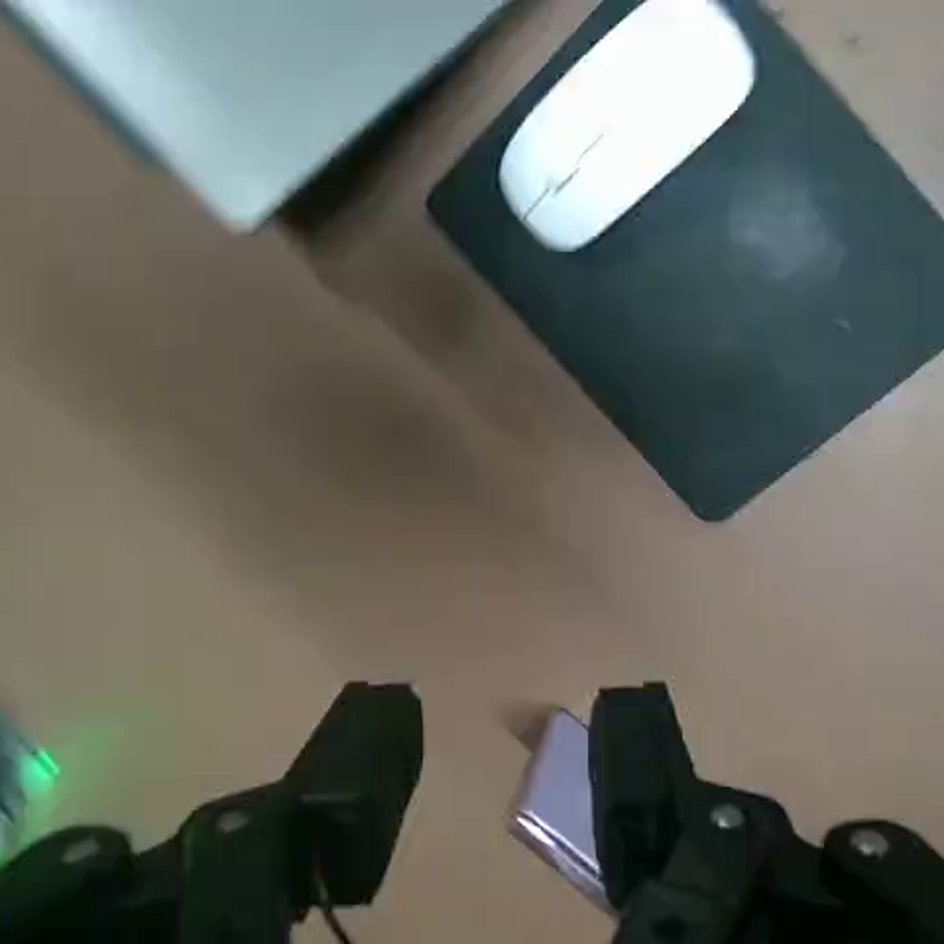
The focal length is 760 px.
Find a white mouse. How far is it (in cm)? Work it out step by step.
Position in the image: (669, 73)
Opposite edges: (574, 66), (675, 168)
Size in the image = √((675 − 574)² + (168 − 66)²) = 144 px
True size ≈ 5.8 cm
Distance from the camera = focal length × true size ÷ size in the image = 760 × 5.8 ÷ 144 = 30.6 cm
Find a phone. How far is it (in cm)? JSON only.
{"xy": [551, 821], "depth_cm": 33.7}
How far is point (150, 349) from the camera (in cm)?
40.1
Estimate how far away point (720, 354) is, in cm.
34.9
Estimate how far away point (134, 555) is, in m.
0.44
